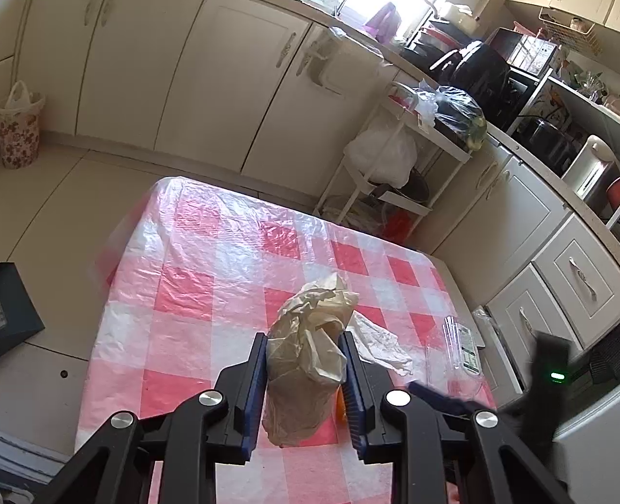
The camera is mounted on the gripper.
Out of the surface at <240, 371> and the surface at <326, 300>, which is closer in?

The surface at <240, 371>

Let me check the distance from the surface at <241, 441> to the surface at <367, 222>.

1.18 meters

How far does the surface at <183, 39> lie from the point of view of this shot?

0.74 meters

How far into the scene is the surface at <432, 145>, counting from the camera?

1.15 meters

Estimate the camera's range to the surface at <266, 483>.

0.17 meters

